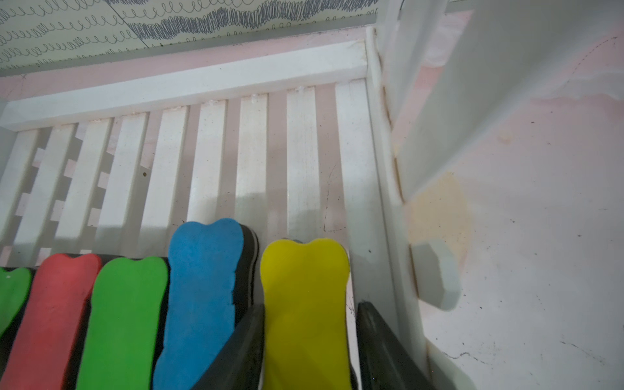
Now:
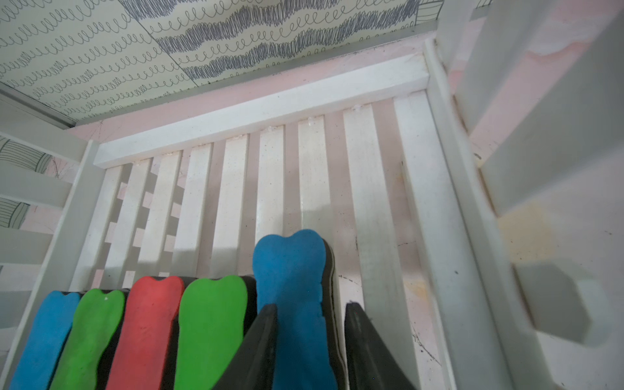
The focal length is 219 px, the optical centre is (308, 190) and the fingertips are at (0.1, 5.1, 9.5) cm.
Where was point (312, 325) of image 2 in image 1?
[221, 312]
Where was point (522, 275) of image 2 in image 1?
[414, 253]
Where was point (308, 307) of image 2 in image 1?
[219, 295]
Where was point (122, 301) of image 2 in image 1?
[28, 279]
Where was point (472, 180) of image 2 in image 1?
[387, 168]
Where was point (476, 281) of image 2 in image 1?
[385, 258]
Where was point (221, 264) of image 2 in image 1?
[149, 242]
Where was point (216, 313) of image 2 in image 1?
[133, 293]
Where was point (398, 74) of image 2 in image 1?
[340, 59]
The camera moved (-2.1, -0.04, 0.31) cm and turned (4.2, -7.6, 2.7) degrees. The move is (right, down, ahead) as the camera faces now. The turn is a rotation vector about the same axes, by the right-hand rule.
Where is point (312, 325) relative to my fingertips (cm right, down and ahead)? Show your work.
Same point in image 1: (221, 312)
Lens distortion: small
Corrected for the turn = (221, 312) rotated by (-4.2, 7.6, -2.7) degrees = (256, 332)
Parallax in x = 256 - 312 = -56 px
Pixels from centre = 256 - 308 = -52 px
Depth = (focal length * move right - pixels from centre * move ahead) / parallax = (219 * (-2.1) - (-52) * 0.31) / (-56) = (-459.9 - (-16.12)) / (-56) = -443.78 / (-56) = 7.9 cm
Right of the camera ≈ 0.1 cm
Down from the camera ≈ 4.5 cm
From the fingertips = (right, down, depth) - fingertips = (0.1, 4.5, 7.9) - (0.1, 5.1, 9.5) = (0.0, -0.6, -1.6) cm
Between the fingers? maybe
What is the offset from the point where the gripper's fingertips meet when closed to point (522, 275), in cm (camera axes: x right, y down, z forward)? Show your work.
Same point in image 1: (414, 253)
Lens distortion: small
Corrected for the turn = (414, 253) rotated by (-4.2, 7.6, -2.7) degrees = (460, 270)
Parallax in x = 460 - 522 = -62 px
Pixels from centre = 460 - 308 = 152 px
Depth = (focal length * move right - pixels from centre * move ahead) / parallax = (219 * (-2.1) - 152 * 0.31) / (-62) = (-459.9 - 47.12) / (-62) = -507.02 / (-62) = 8.2 cm
Right of the camera ≈ 8.0 cm
Down from the camera ≈ 3.0 cm
From the fingertips = (right, down, depth) - fingertips = (8.0, 3.0, 8.2) - (0.1, 5.1, 9.5) = (7.9, -2.1, -1.3) cm
Between the fingers? no
